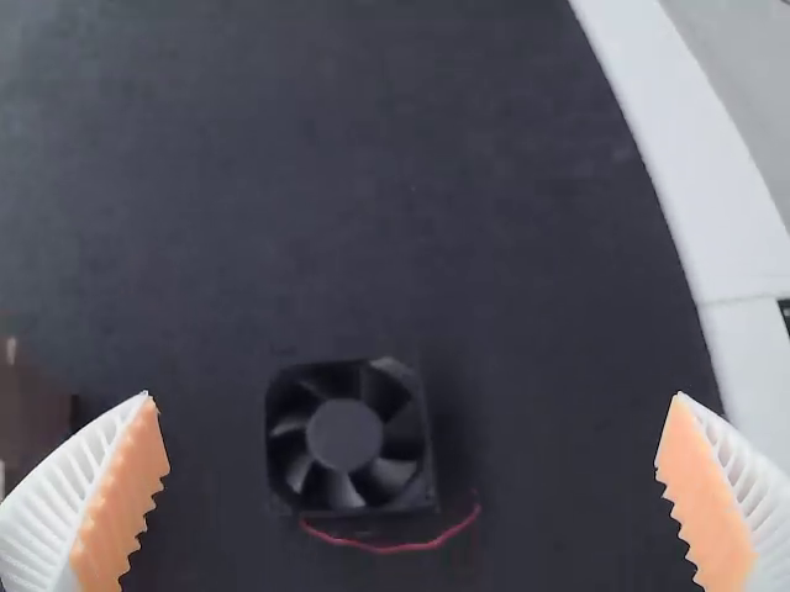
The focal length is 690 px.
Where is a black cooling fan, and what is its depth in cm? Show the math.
Pixel: (347, 426)
Opposite edges: (267, 444), (428, 431)
Apparent span = sqrt((428 - 267)^2 + (444 - 431)^2) = 162 px
True span ≈ 8.9 cm
Distance = focal length * true span / apparent span = 690 * 8.9 / 162 = 37.9 cm
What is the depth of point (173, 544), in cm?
36.2
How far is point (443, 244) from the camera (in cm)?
46.7
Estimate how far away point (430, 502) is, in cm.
34.9
